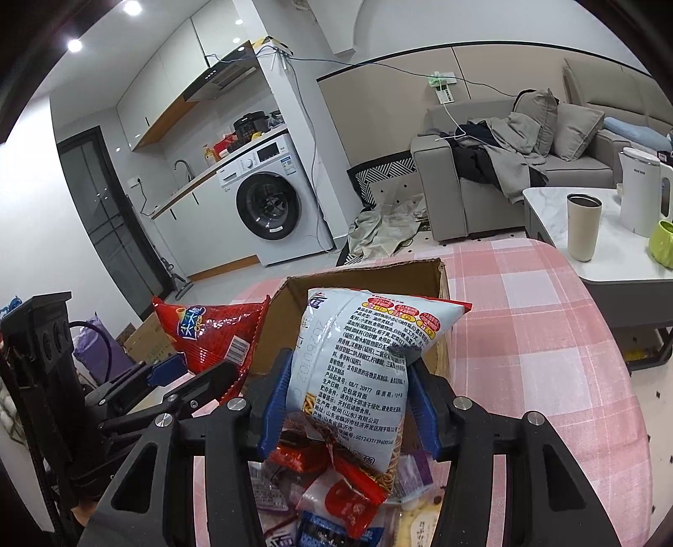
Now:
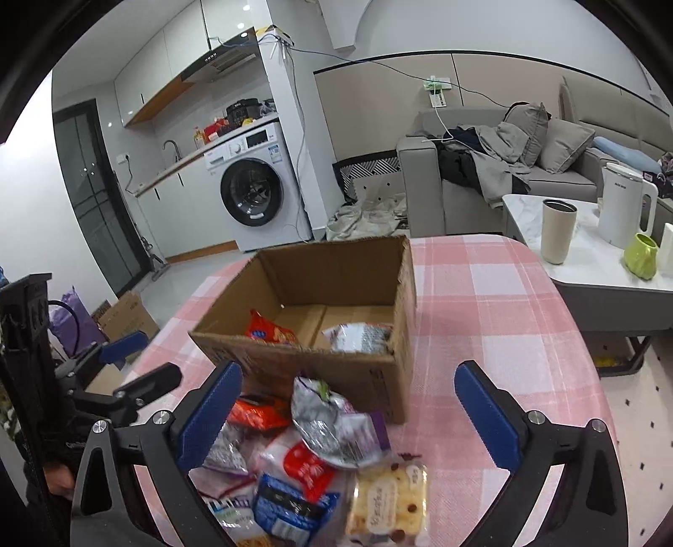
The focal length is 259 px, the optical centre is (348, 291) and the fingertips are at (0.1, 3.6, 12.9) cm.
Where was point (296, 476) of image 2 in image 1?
[338, 515]
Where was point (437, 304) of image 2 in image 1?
[471, 321]
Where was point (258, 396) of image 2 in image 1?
[296, 435]
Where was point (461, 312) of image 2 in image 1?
[496, 328]
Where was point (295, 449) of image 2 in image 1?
[336, 488]
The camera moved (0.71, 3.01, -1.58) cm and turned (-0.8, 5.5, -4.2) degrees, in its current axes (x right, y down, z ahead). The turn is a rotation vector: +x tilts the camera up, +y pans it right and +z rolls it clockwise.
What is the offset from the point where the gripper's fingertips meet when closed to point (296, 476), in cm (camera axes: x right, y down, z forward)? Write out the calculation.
Same point in image 1: (338, 515)
Lens distortion: too large to triangulate
Depth by eye ≈ 17.4 cm
Right of the camera ≈ -4.4 cm
Down from the camera ≈ 15.7 cm
From the fingertips = (right, down, depth) − fingertips = (-4.4, 15.7, 17.4) − (0.1, 3.6, 12.9) = (-4.5, 12.1, 4.5) cm
If I closed now, would that point be between the fingertips? no
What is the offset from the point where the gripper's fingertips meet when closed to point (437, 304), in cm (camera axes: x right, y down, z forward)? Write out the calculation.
Same point in image 1: (471, 321)
Lens distortion: too large to triangulate
Depth by eye ≈ 36.1 cm
Right of the camera ≈ 12.8 cm
Down from the camera ≈ 1.8 cm
From the fingertips = (right, down, depth) − fingertips = (12.8, 1.8, 36.1) − (0.1, 3.6, 12.9) = (12.7, -1.8, 23.2) cm
If I closed now, would that point be between the fingertips? no
